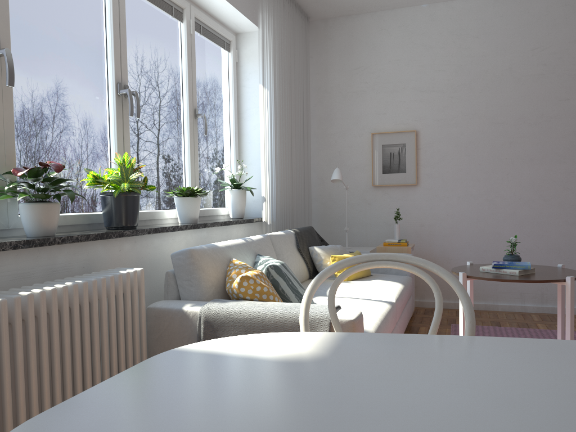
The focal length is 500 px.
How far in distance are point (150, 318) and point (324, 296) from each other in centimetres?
125

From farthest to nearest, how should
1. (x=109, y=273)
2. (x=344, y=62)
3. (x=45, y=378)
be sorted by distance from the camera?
(x=344, y=62)
(x=109, y=273)
(x=45, y=378)

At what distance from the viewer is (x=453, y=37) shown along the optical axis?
4679 millimetres

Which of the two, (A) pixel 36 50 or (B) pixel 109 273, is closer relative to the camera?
(B) pixel 109 273

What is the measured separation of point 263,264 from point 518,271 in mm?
1285

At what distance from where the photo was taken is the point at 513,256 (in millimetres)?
2707

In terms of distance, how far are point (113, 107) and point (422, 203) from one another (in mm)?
3153

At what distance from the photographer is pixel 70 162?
2.40m

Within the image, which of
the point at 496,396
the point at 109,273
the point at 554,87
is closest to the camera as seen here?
the point at 496,396

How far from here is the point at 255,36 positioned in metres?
4.04

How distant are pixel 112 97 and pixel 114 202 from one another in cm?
64

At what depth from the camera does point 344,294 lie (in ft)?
10.7

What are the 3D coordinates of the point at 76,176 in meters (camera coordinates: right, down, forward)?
(-1.03, -0.24, 2.44)

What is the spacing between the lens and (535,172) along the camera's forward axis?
4509mm

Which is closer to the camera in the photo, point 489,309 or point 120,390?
point 120,390

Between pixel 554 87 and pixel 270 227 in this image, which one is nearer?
pixel 270 227

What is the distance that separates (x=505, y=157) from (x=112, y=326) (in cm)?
389

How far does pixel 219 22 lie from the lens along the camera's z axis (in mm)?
3817

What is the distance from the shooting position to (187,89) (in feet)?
11.0

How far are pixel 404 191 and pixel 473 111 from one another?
3.18 feet

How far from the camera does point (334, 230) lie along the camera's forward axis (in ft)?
16.9

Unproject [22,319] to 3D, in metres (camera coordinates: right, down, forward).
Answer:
(-0.85, 0.31, 1.60)

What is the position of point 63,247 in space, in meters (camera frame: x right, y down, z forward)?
(-0.91, 0.09, 2.02)
